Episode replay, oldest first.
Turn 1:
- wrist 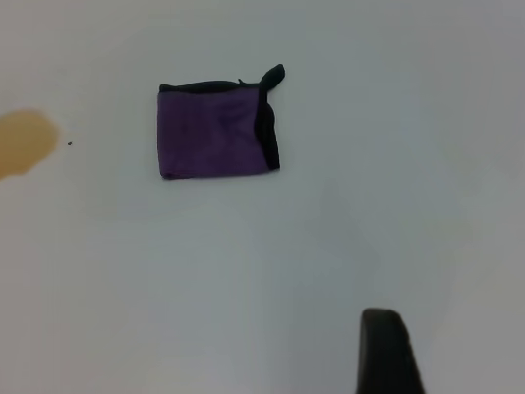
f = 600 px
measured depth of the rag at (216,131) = 0.57 metres
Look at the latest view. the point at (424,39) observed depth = 0.64 metres
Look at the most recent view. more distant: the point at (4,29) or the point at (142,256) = the point at (4,29)
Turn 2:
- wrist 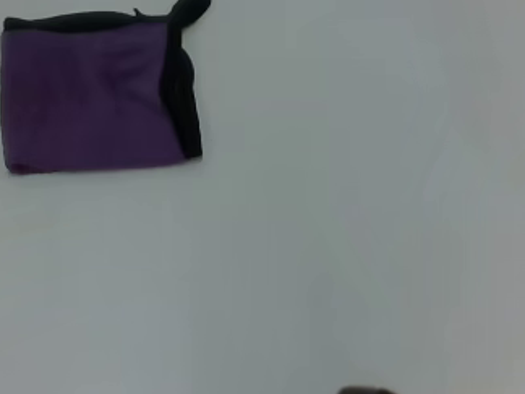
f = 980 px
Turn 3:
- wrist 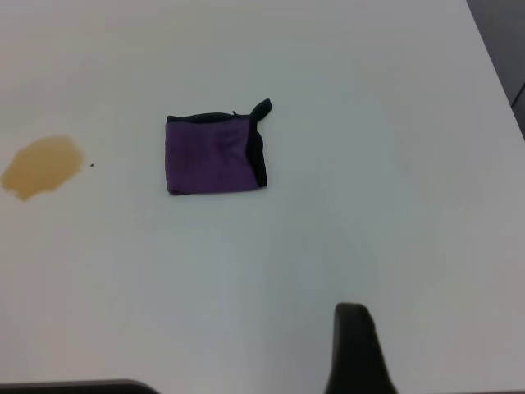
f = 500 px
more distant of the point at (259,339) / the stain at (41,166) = the stain at (41,166)
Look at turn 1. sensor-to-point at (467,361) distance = 0.46 metres
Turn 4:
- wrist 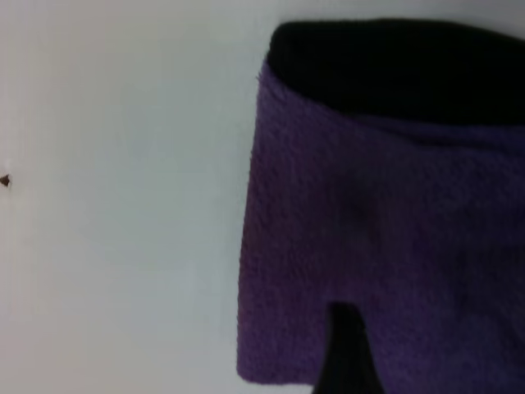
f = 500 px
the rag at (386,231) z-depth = 0.16 metres
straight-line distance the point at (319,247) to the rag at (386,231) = 0.02 metres
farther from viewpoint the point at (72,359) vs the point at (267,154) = the point at (72,359)
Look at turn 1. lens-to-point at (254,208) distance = 0.54 metres
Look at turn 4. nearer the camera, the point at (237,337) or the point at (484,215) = the point at (484,215)
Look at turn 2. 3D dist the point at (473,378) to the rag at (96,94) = 0.26 metres
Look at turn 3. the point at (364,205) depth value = 0.54 metres
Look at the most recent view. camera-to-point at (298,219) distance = 0.16 metres
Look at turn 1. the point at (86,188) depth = 0.55 metres
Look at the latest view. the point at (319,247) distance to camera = 0.16 metres
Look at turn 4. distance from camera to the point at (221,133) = 0.16 metres
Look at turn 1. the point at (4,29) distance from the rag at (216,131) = 0.29 metres
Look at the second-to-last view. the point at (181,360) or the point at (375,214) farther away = the point at (375,214)
